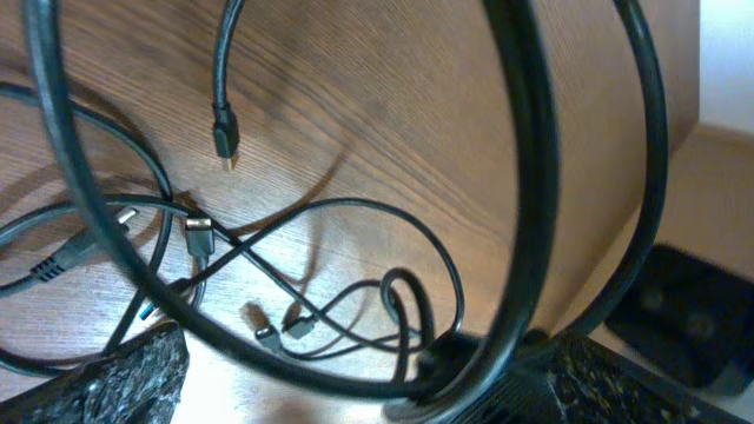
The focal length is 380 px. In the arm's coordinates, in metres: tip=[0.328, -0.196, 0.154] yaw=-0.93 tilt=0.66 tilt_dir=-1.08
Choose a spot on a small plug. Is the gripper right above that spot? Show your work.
Small plug: at (226, 134)
Spot straight below the gripper: (189, 146)
Gap right in the image ≈ 0.019 m
Gap up in the image ≈ 0.003 m
Image right, in the arm's axes = (cos(yaw), sin(yaw)) = (cos(-0.93), sin(-0.93)) = (0.598, -0.802)
Image up, in the arm's axes = (-sin(yaw), cos(yaw)) = (0.802, 0.598)
Move = gap right × image right + gap up × image up = 0.019 × (0.598, -0.802) + 0.003 × (0.802, 0.598) = (0.014, -0.013) m
Target = tip + move = (0.328, -0.196) + (0.014, -0.013) = (0.342, -0.209) m
Length of the move = √(0.014² + (-0.013)²) = 0.019 m
Lined up (within 0.02 m)? 0.019 < 0.02, so yes
